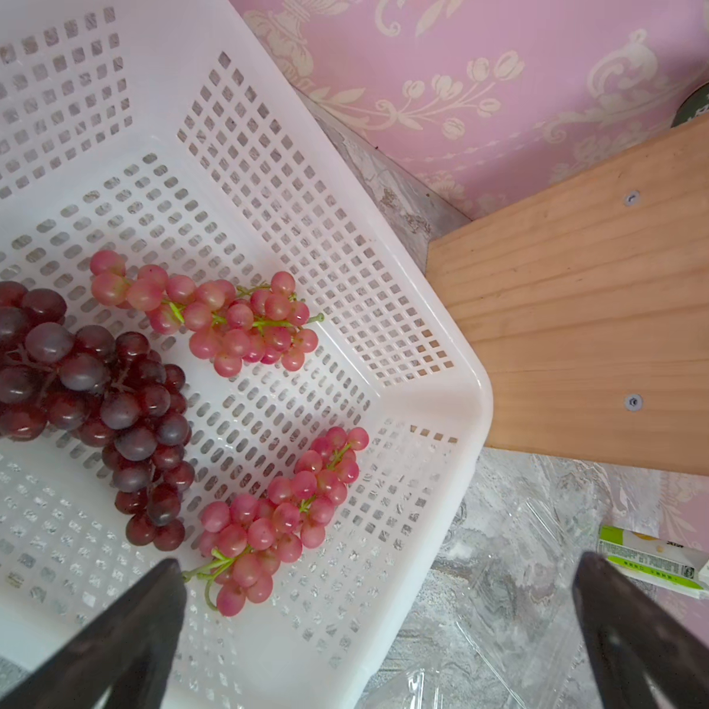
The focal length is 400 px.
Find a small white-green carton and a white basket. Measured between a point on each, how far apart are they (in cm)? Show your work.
Small white-green carton: pixel (675, 567), depth ≈ 50.4 cm
White basket: pixel (33, 131), depth ≈ 21.3 cm
Gap across the image ≈ 67.1 cm
Depth gap = 50.4 - 21.3 = 29.1 cm
Straight-line distance = √(gap across the image² + depth gap²) = √(67.1² + 29.1²) = 73.1 cm
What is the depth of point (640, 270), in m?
0.254
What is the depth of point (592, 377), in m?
0.265
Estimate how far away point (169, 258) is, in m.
0.285
